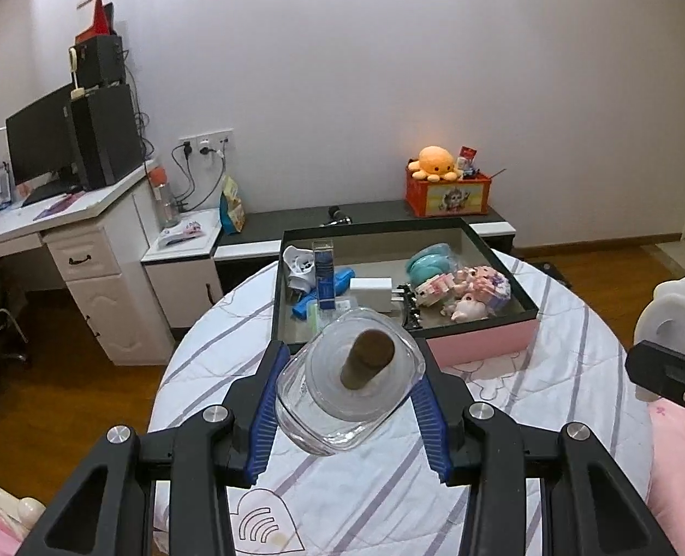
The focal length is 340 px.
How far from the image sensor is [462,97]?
1.247 m

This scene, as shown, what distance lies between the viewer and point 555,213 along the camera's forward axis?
1618 millimetres

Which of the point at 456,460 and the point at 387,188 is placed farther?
the point at 387,188

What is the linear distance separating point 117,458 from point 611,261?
2.427 m

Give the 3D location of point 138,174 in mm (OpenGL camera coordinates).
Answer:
(-797, 393, -1097)

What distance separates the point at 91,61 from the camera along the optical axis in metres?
0.750

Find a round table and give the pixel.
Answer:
[543,422]

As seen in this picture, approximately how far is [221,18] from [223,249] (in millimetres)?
934

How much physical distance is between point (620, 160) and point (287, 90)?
76.51 inches

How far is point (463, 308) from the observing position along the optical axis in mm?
356

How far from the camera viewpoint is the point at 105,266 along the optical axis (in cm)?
93.7

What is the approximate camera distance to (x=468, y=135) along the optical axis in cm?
134.6

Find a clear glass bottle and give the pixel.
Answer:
[352,392]

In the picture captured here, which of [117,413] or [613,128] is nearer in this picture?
[117,413]

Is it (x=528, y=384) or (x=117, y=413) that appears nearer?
(x=528, y=384)

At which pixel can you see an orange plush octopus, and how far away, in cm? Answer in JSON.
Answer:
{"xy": [434, 162], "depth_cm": 121.0}

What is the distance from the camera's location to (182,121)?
118.5cm

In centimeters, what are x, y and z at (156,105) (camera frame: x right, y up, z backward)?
(-78.6, 71.8, -112.3)

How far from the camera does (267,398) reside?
0.297 ft

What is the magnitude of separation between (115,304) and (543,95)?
2.066 metres
